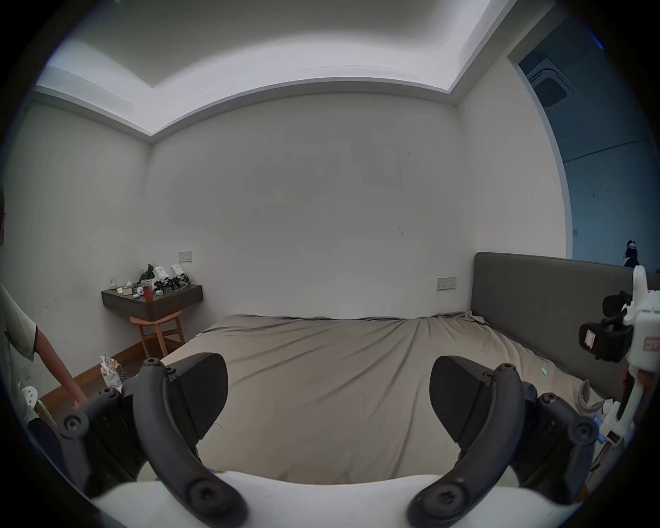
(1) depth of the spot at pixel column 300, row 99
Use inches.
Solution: approximately 49.4 inches
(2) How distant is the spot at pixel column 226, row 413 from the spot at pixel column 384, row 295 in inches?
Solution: approximately 47.5 inches
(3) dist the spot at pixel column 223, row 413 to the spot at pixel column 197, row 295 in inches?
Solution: approximately 47.8 inches
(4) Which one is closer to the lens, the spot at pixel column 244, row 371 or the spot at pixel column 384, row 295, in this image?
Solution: the spot at pixel column 244, row 371
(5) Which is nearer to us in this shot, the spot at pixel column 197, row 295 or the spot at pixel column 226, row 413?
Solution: the spot at pixel column 226, row 413
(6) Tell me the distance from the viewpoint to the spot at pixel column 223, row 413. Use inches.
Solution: approximately 18.6 inches
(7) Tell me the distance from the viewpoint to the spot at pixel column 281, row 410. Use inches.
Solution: approximately 20.9 inches
